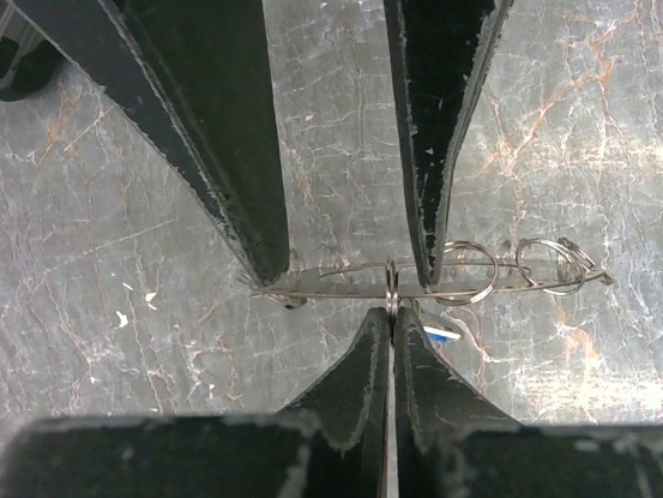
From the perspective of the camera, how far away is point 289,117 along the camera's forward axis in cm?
34.0

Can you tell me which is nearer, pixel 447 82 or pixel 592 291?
pixel 447 82

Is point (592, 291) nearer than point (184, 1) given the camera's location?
No

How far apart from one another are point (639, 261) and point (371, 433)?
11.31 inches

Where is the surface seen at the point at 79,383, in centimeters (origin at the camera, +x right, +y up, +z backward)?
(-16.8, -9.1, -37.3)

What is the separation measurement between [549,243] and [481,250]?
0.137ft

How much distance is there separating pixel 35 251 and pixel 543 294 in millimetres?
339

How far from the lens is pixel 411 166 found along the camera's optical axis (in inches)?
3.83

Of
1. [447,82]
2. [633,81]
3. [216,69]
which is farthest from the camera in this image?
[633,81]

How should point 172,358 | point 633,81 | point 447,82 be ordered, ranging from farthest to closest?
point 172,358
point 633,81
point 447,82

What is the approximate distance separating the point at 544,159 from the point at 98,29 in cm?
27.7

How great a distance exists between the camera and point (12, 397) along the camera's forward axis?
38.4 centimetres

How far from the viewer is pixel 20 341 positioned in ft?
1.256

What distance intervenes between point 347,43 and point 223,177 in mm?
255

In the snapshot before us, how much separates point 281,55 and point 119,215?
0.151 meters

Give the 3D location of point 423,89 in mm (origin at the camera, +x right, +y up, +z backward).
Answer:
(15, 26, -83)

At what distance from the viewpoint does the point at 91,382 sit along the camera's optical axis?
371 mm

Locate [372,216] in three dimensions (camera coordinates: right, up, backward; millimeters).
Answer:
(27, 20, -328)

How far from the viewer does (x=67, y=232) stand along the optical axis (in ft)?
1.231

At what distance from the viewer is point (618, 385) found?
0.293 meters

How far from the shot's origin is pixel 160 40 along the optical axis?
3.44 inches

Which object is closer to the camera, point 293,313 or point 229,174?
point 229,174

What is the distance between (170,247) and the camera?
35.9cm
